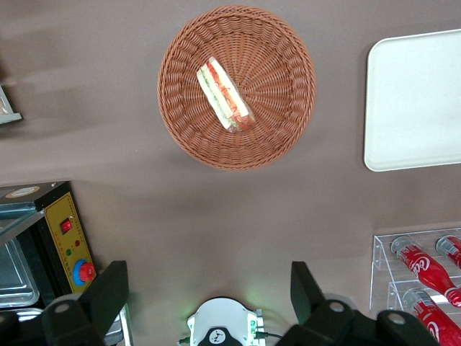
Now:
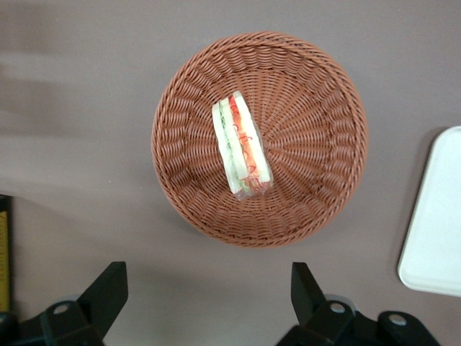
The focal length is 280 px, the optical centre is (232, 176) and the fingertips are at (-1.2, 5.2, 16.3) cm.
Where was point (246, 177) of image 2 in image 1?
[232, 115]
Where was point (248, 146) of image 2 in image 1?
[228, 95]
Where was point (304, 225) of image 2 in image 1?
[284, 143]
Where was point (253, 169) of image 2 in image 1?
[235, 109]
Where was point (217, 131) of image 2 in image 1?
[204, 90]
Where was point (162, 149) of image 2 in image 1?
[169, 114]
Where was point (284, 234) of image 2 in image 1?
[271, 153]
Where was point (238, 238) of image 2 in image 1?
[240, 165]
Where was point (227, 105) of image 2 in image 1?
[207, 69]
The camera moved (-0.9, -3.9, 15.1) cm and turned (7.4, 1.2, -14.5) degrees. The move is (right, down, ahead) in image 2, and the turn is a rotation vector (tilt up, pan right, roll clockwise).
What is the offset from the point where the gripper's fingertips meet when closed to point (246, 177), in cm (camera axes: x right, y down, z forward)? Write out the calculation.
Same point in image 1: (232, 115)
Lens distortion: small
Corrected for the turn = (232, 115) rotated by (-7.4, -1.2, 14.5) degrees = (237, 153)
Shift in y = 153 - 177 = -24 px
Pixels from centre = 153 - 176 = -23 px
Depth = (focal length * move down - pixels from centre * move ahead) / shift = (280 * (-3.9) - (-23) * 15.1) / (-24) = (-1092 - (-347.3)) / (-24) = -744.7 / (-24) = 31.0 cm
Right of the camera = (x - centre x) * depth / focal length = (246 - 232) * 31.0 / 280 = 1.6 cm
Down from the camera = (y - centre y) * depth / focal length = (177 - 176) * 31.0 / 280 = 0.1 cm
Offset = (right, down, depth) - fingertips = (1.6, 0.1, 31.0) - (-1.2, 5.2, 16.3) = (2.8, -5.1, 14.7) cm
Between the fingers? no
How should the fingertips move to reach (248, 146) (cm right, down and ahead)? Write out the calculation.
Same point in image 1: (228, 95)
Lens distortion: small
Corrected for the turn = (228, 95) rotated by (-7.4, -1.2, 14.5) degrees = (238, 133)
Shift in y = 133 - 146 = -13 px
Pixels from centre = 133 - 176 = -43 px
Depth = (focal length * move down - pixels from centre * move ahead) / shift = (280 * (-3.9) - (-43) * 15.1) / (-13) = (-1092 - (-649.3)) / (-13) = -442.7 / (-13) = 34.1 cm
Right of the camera = (x - centre x) * depth / focal length = (248 - 232) * 34.1 / 280 = 1.9 cm
Down from the camera = (y - centre y) * depth / focal length = (146 - 176) * 34.1 / 280 = -3.7 cm
Offset = (right, down, depth) - fingertips = (1.9, -3.7, 34.1) - (-1.2, 5.2, 16.3) = (3.1, -8.9, 17.8) cm
Between the fingers? no
